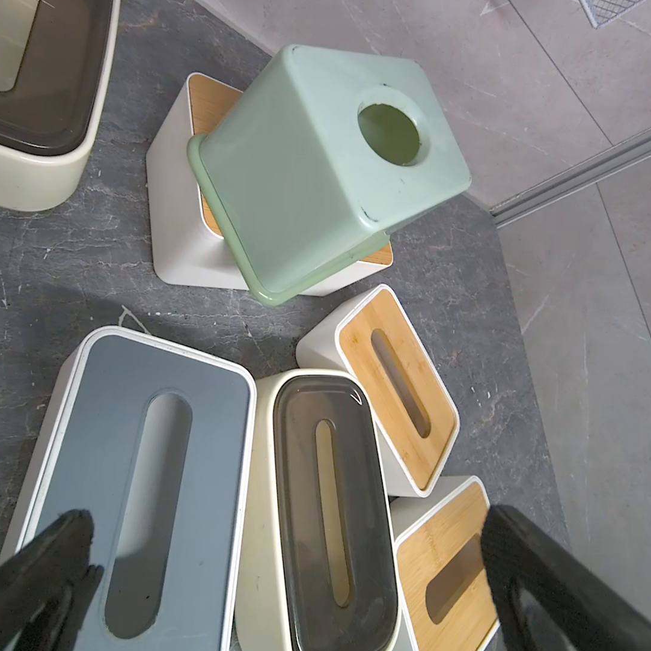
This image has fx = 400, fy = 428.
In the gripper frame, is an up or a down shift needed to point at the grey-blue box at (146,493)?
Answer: Down.
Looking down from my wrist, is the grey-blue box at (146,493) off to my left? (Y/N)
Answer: Y
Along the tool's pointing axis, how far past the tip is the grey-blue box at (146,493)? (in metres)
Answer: 0.103 m forward.
